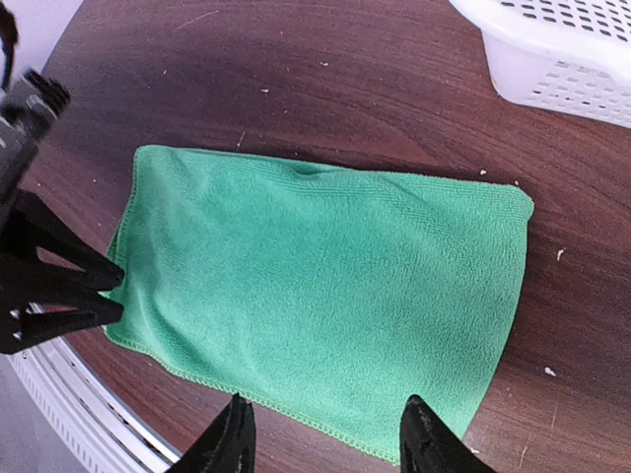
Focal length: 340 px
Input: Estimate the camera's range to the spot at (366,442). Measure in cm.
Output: 16.8 cm
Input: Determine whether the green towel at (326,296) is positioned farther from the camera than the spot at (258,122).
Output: no
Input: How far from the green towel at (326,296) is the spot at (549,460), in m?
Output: 0.180 m
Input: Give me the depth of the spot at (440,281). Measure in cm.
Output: 16.7 cm
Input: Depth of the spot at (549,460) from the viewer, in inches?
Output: 5.5 in
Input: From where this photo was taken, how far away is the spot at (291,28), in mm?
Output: 231 mm
